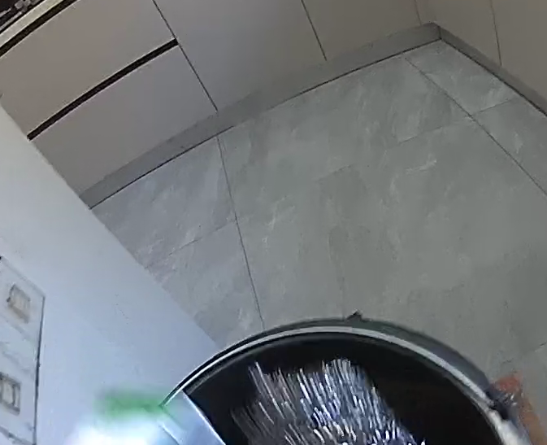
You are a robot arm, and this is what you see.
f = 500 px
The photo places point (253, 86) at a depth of 1.81m.
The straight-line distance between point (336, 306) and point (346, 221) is 0.27m.
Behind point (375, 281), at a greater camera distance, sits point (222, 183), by 0.53m.
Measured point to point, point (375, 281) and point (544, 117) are 0.73m apart.
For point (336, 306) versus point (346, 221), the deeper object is point (346, 221).
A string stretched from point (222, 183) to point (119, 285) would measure 0.99m.
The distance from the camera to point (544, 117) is 1.29m.
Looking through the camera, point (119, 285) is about 0.70m away.
